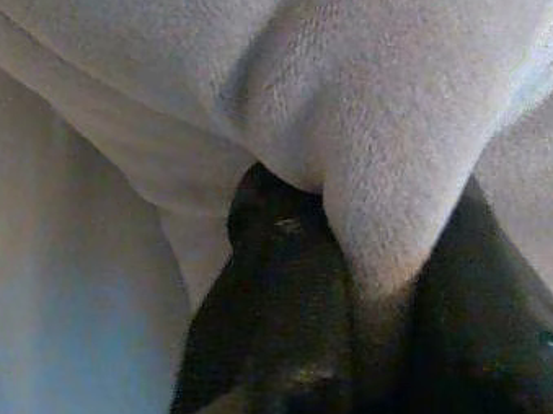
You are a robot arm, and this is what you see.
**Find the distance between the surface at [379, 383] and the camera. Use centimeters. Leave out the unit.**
7.0

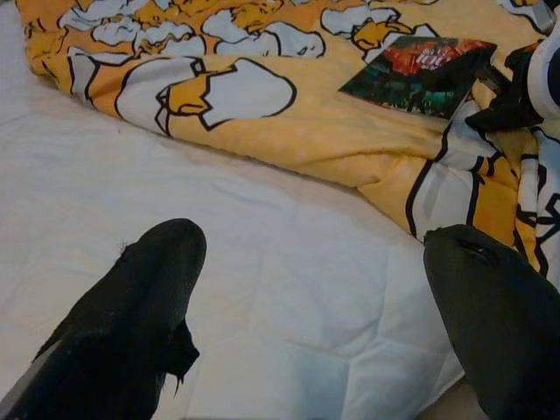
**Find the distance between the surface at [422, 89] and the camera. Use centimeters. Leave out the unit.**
42.1

